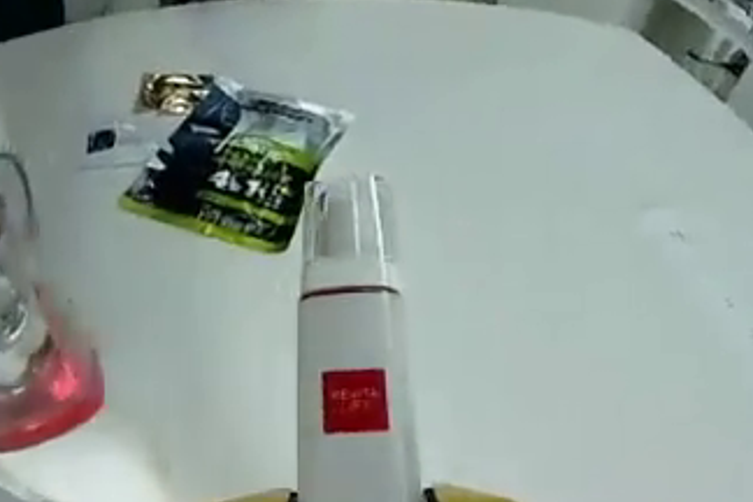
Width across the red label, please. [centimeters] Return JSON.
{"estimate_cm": 1.5}
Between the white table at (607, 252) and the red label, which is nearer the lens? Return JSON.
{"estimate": "red label"}
